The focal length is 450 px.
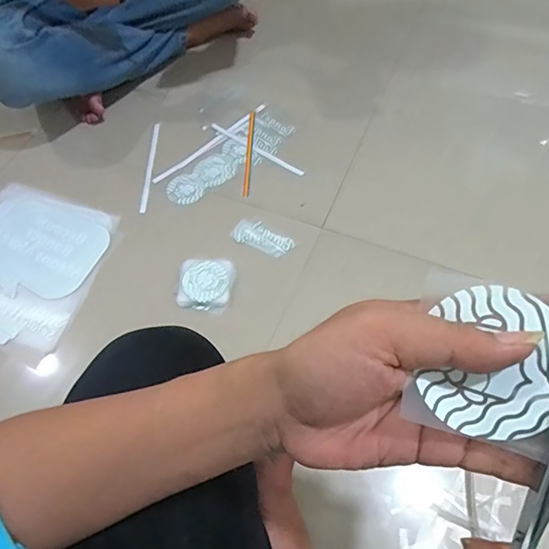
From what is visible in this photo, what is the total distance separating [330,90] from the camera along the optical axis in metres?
0.918

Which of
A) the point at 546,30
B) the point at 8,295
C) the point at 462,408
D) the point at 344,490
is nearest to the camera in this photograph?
the point at 462,408

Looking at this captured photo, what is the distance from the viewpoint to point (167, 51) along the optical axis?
946 mm

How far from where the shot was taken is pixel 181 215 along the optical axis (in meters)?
0.773

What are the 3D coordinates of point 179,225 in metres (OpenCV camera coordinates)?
(-0.161, -0.083, 0.759)

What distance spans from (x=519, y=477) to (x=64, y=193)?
0.804m

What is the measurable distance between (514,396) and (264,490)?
0.336 metres

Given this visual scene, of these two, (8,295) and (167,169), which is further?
(167,169)

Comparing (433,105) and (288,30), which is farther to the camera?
(288,30)

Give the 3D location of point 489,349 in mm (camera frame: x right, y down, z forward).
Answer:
(90, 32, 188)

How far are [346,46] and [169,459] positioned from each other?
0.999 meters

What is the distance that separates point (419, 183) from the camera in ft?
2.514

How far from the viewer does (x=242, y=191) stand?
0.790 m

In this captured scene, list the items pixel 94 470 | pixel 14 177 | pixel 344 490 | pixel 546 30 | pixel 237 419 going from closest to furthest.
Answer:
pixel 237 419
pixel 94 470
pixel 344 490
pixel 14 177
pixel 546 30

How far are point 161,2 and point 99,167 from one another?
0.365 metres

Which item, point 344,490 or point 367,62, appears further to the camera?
point 367,62

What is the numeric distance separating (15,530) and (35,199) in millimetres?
644

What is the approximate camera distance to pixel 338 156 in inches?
32.04

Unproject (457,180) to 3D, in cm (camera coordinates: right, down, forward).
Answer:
(30.8, -15.8, 75.8)

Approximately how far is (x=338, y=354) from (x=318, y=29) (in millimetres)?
1047

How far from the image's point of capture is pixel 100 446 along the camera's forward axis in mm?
271

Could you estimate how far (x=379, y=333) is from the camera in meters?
0.196

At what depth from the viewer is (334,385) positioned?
200 mm
